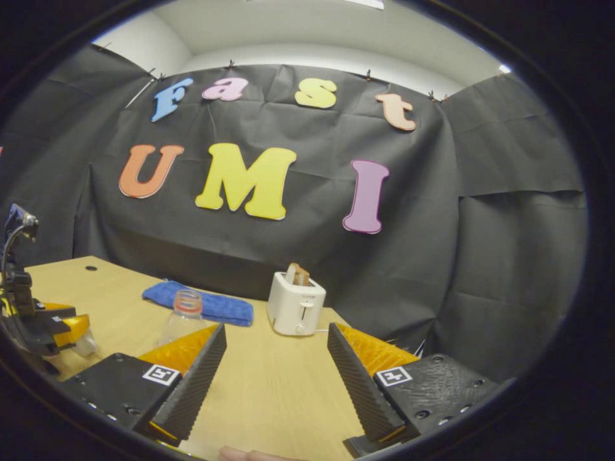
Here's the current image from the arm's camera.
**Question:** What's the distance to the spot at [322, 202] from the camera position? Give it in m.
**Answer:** 0.757 m

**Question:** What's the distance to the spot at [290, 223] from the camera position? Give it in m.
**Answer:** 0.753 m

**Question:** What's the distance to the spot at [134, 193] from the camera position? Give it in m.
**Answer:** 0.710 m

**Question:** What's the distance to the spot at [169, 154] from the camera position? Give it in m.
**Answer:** 0.759 m

